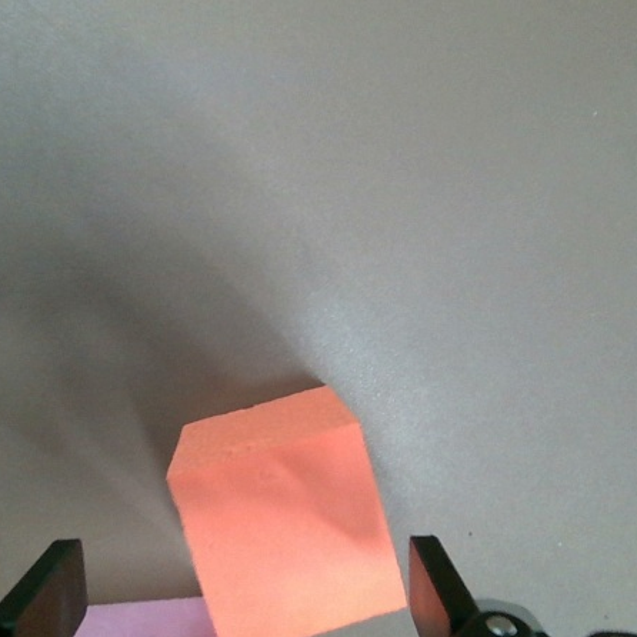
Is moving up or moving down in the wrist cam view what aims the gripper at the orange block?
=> up
